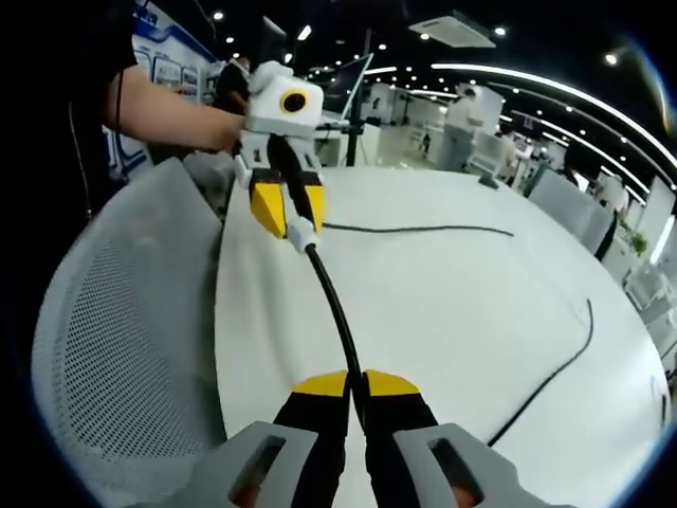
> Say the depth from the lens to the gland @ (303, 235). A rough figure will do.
~16 cm
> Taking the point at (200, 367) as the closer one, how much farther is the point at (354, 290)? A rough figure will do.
~10 cm
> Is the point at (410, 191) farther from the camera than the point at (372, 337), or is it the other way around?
the point at (410, 191)
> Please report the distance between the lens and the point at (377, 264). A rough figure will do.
~32 cm
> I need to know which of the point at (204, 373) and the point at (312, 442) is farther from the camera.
the point at (204, 373)
